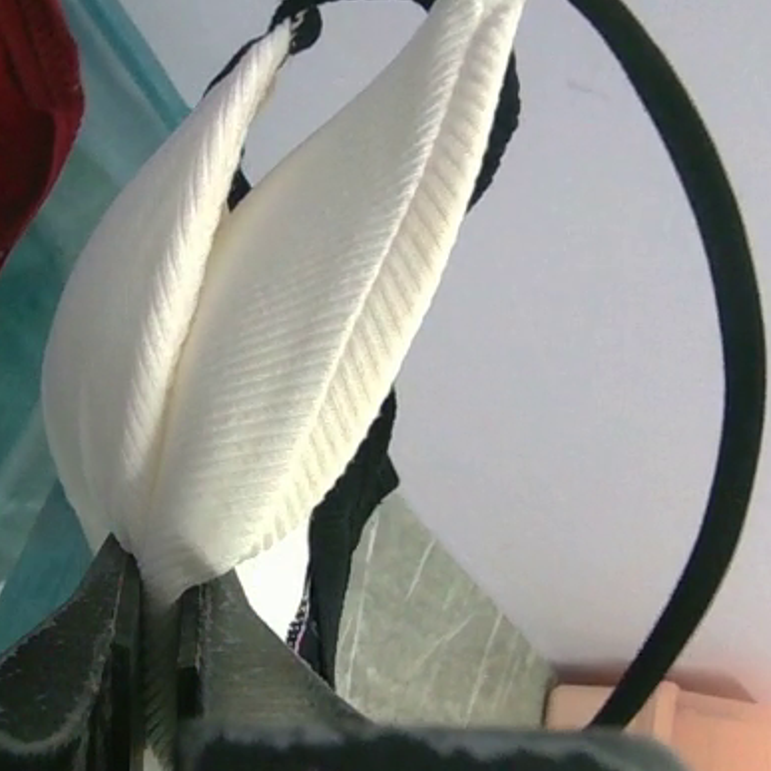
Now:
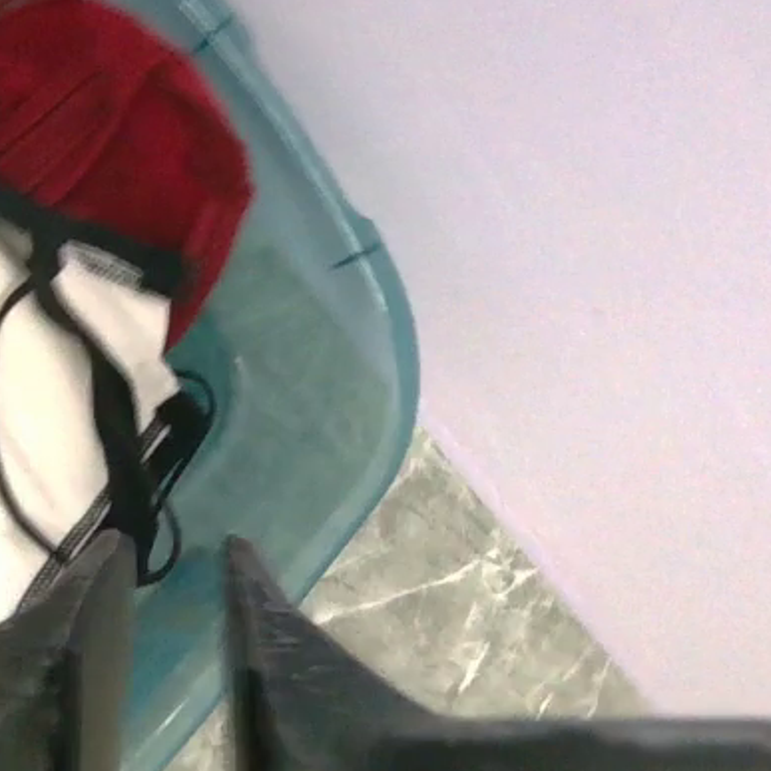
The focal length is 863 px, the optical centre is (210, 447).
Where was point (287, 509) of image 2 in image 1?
hidden
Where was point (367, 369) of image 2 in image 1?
hidden
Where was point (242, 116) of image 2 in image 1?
[64, 12]
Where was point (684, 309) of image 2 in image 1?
hidden
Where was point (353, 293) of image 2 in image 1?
hidden
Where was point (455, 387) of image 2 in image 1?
hidden
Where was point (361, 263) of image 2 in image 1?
hidden
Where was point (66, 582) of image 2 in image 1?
on the gripper
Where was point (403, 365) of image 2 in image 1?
hidden
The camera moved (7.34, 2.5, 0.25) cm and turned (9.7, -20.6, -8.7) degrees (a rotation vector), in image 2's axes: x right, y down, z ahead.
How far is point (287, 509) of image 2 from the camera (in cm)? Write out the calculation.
In image 1: hidden, so can't triangulate
Estimated depth ~ 41.1 cm
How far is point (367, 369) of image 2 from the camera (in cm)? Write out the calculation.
In image 1: hidden, so can't triangulate
Estimated depth ~ 44.3 cm
